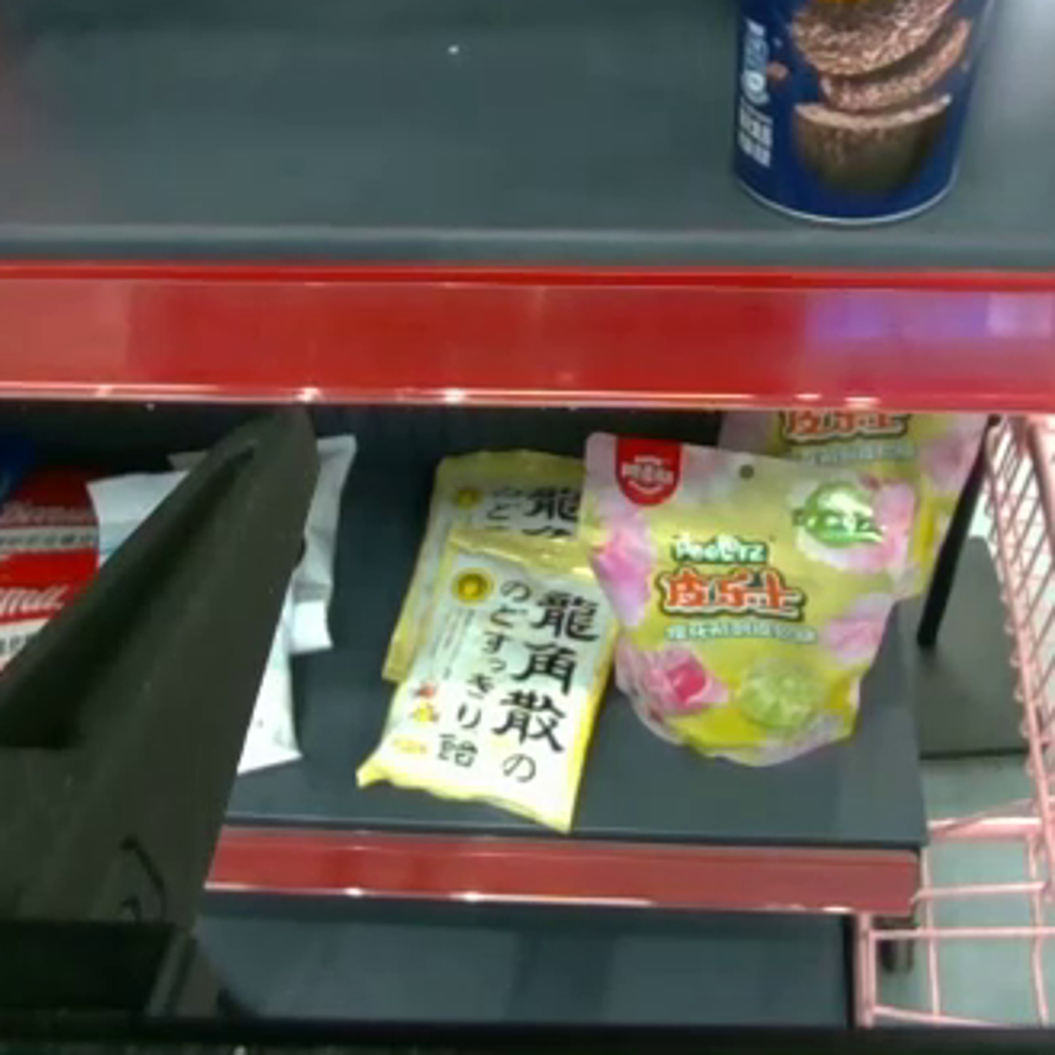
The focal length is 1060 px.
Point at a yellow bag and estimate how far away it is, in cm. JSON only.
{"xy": [498, 697], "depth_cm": 63.8}
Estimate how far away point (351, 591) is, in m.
0.72
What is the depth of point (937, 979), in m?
0.99
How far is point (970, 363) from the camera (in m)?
0.29
